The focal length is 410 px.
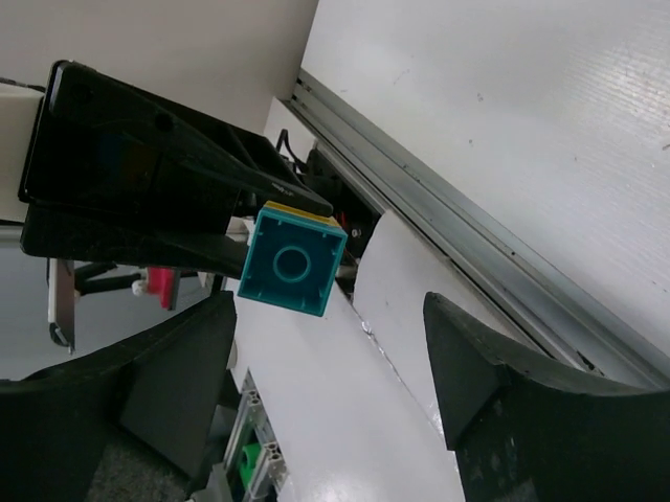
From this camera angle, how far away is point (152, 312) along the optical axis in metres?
2.715

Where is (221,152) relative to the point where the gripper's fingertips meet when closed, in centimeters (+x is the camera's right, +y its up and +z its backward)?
(-4.8, 6.1, -3.2)

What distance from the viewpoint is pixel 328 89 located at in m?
0.626

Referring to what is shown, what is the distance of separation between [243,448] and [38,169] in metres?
0.824

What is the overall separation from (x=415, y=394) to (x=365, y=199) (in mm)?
239

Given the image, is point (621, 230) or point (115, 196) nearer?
point (115, 196)

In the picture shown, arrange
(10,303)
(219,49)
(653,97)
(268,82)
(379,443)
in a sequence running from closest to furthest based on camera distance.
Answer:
(653,97), (379,443), (219,49), (268,82), (10,303)

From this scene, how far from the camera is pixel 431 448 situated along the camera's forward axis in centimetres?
43.4

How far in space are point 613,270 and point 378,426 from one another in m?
0.337

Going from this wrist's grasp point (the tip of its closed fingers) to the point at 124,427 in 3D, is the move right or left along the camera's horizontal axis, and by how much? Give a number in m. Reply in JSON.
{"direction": "left", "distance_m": 0.035}

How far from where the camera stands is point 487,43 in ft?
1.229

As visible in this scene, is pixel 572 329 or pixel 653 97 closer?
pixel 653 97

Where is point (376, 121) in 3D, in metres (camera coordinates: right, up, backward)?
(0.040, 0.159, -0.515)

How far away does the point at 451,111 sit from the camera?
0.411 meters

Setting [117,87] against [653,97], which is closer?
[117,87]

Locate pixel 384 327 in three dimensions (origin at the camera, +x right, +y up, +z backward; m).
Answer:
(0.048, -0.096, -0.493)

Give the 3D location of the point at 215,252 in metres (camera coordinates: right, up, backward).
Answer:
(-0.061, -0.002, -0.193)

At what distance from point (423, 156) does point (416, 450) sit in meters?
0.324

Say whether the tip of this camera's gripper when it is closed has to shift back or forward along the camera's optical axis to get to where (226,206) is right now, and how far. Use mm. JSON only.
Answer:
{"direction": "forward", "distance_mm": 90}

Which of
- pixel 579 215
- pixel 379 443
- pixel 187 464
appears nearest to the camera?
pixel 187 464

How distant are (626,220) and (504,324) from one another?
0.425 ft

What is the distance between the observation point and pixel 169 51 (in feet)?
2.130

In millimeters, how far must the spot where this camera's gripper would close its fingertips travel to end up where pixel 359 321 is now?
400

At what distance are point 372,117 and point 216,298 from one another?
0.437 metres

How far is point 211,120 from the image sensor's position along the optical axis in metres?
0.214

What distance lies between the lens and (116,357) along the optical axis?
85mm

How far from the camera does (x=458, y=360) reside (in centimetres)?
10.4
